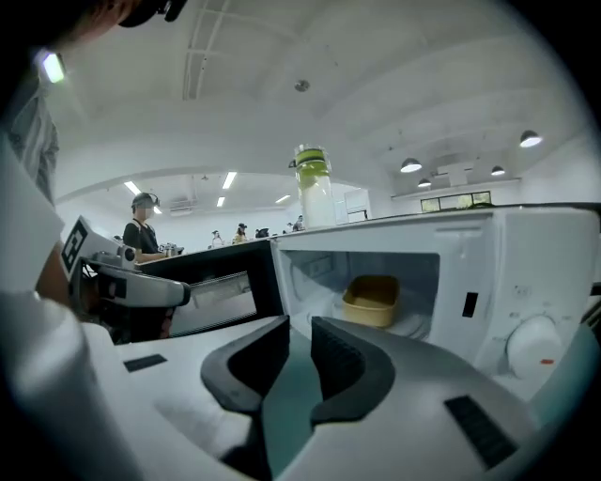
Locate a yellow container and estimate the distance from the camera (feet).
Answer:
(372, 302), 1.0 ft
